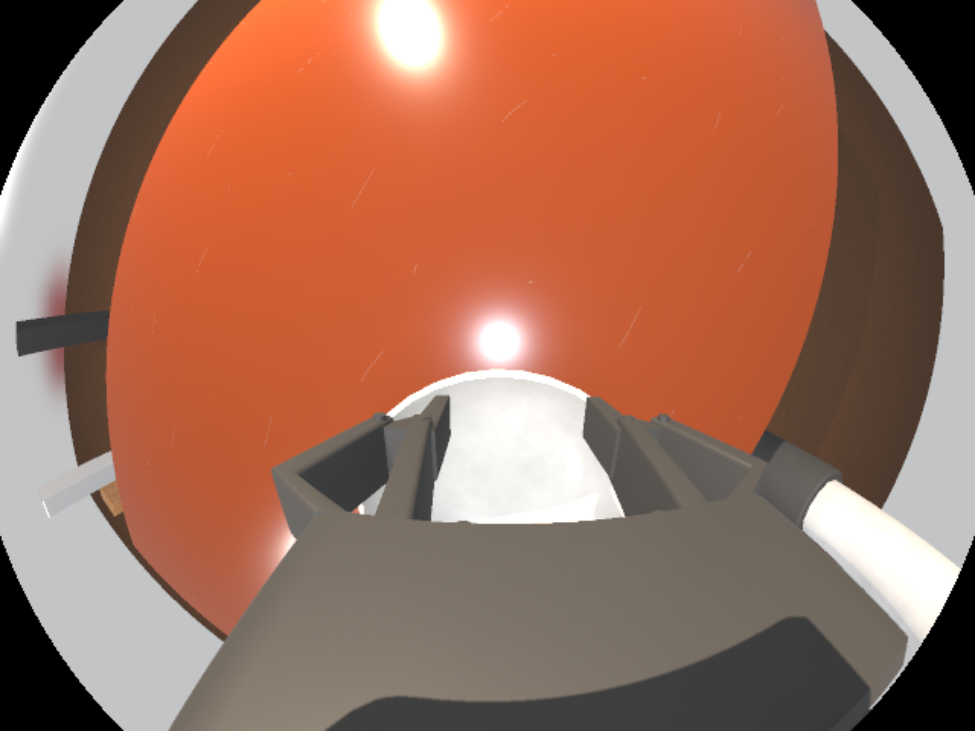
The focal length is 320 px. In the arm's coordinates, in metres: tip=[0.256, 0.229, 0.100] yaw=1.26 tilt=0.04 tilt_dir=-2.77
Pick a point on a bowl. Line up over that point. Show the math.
Bowl: at (512, 453)
Where the gripper would land: (514, 395)
Offset right in the image ~ 0.001 m
Offset up in the image ~ -0.042 m
Image right, in the arm's axes = (cos(yaw), sin(yaw)) = (cos(1.26), sin(1.26)) = (0.306, 0.952)
Image up, in the arm's axes = (-sin(yaw), cos(yaw)) = (-0.952, 0.306)
Move = offset right * image right + offset up * image up = 0.001 * (0.306, 0.952) + (-0.042) * (-0.952, 0.306) = (0.040, -0.012) m
New position = tip + move = (0.256, 0.229) + (0.040, -0.012) = (0.296, 0.217) m
Distance to move = sqrt(0.040**2 + (-0.012)**2) = 0.042 m
Lined up already (within 0.02 m)? 0.042 >= 0.02, so no
